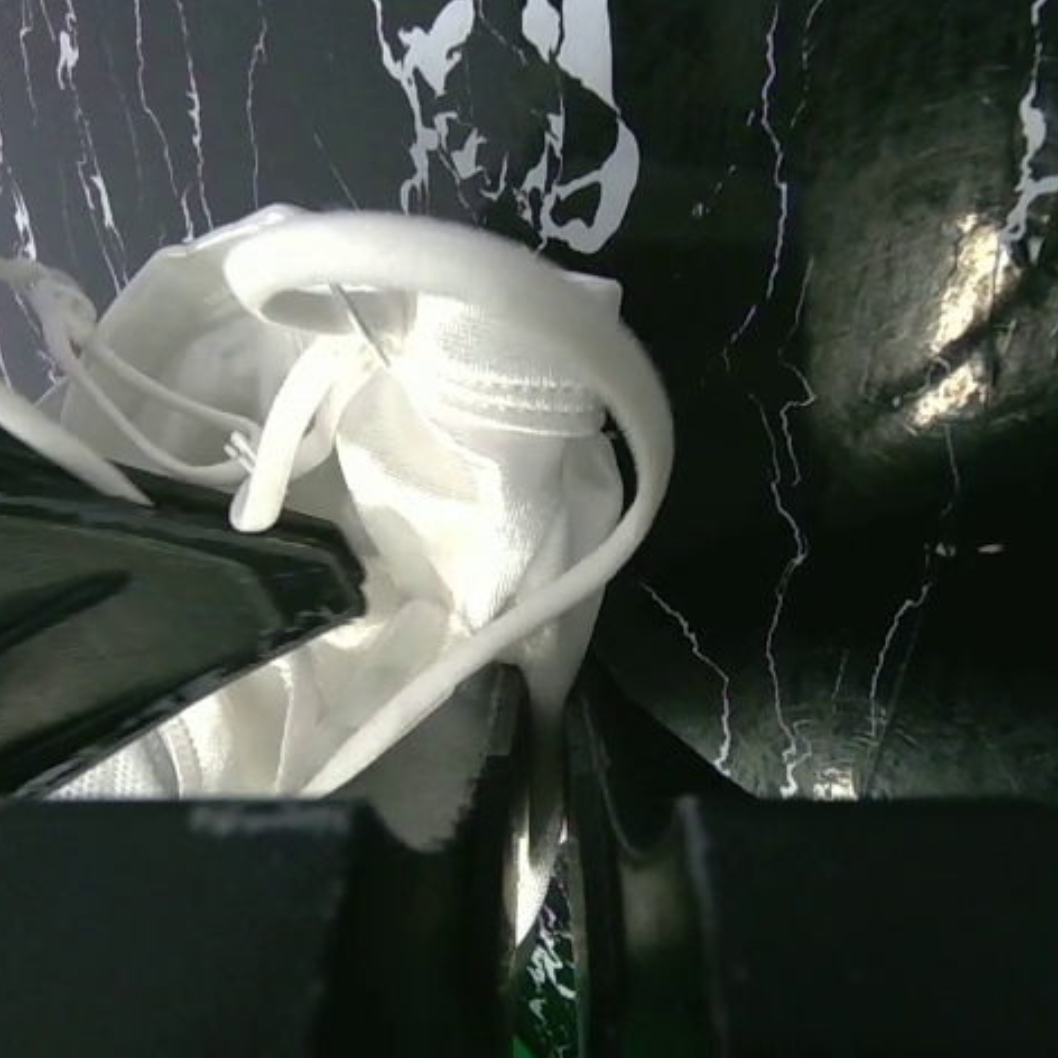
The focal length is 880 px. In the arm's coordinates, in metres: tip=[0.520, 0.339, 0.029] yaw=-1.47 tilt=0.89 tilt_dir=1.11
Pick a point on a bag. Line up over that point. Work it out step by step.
Bag: pixel (402, 379)
Where the gripper would land: (601, 613)
Gap right in the picture ≈ -0.006 m
Gap up in the picture ≈ 0.048 m
Picture right, in the arm's axes = (cos(yaw), sin(yaw)) = (cos(-1.47), sin(-1.47)) = (0.101, -0.995)
Picture up, in the arm's axes = (-sin(yaw), cos(yaw)) = (0.995, 0.101)
Move = gap right × picture right + gap up × picture up = -0.006 × (0.101, -0.995) + 0.048 × (0.995, 0.101) = (0.047, 0.011) m
Goal = tip + move = (0.520, 0.339) + (0.047, 0.011) = (0.567, 0.350) m
Length of the move = √(0.047² + 0.011²) = 0.048 m
Lined up before moving (within 0.02 m)? 0.048 ≥ 0.02, so no
